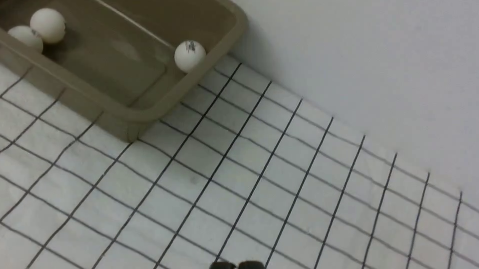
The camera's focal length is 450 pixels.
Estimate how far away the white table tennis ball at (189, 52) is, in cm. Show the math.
True span ≈ 3.9 cm
Endpoints: (177, 66), (199, 43)
Span in pixels = √((199 - 177)² + (66 - 43)²) = 32 px
Depth = focal length · true span / span in pixels = 450 · 3.9 / 32 = 54.8 cm
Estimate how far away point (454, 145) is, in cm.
55.1
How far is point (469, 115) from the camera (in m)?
0.52
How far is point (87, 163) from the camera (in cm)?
47.1
